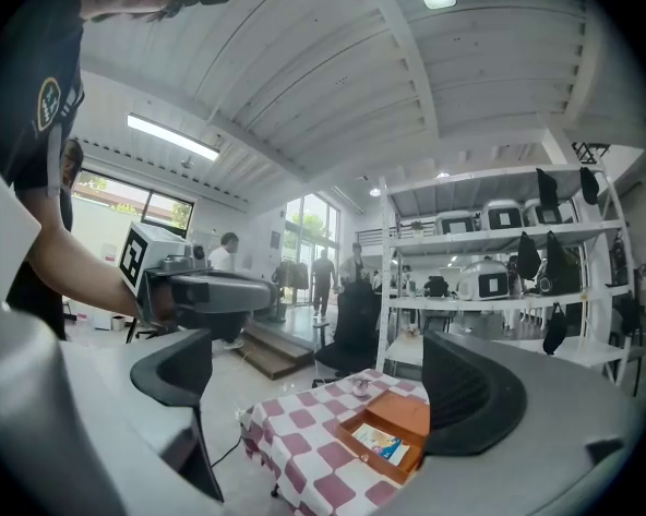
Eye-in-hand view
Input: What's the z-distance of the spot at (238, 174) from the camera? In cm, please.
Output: Approximately 253.1 centimetres.
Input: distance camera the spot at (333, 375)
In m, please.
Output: Approximately 1.760 metres.
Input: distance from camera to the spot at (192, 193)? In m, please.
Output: Approximately 2.692 metres.
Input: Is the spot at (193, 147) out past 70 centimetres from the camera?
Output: Yes.
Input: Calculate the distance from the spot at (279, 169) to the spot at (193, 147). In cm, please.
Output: Approximately 119.6 centimetres.
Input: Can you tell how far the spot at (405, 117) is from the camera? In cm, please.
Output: Approximately 138.3 centimetres.
